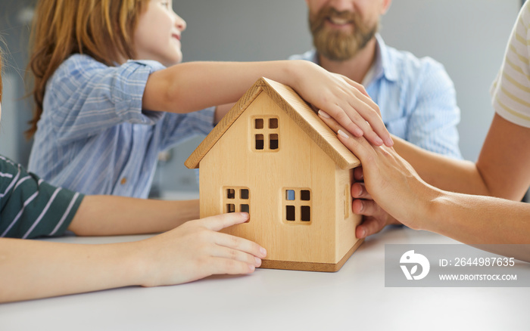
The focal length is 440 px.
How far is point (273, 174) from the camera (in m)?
0.665
